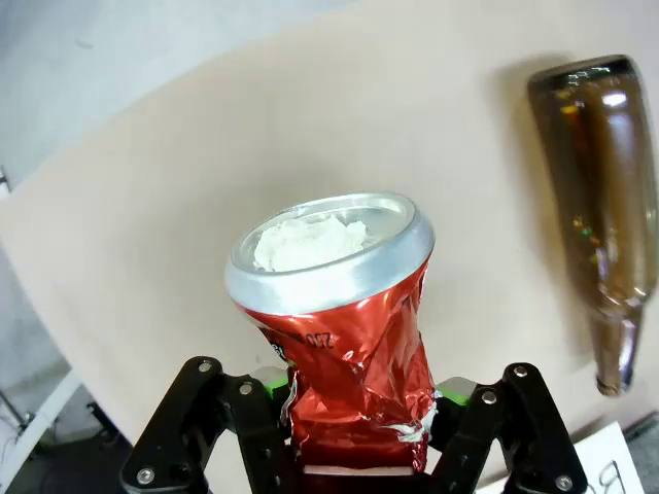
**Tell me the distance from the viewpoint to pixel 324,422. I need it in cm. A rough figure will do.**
Pixel 324,422 sits about 9 centimeters away.

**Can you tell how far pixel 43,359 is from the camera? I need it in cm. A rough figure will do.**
Its depth is about 123 centimeters.

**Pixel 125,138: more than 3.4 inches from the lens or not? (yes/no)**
yes

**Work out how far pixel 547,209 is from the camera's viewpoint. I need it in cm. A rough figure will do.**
Approximately 16 centimeters.

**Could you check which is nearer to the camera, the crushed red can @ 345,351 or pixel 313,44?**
The crushed red can @ 345,351.

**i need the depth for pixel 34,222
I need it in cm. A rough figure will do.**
Maybe 16 centimeters.

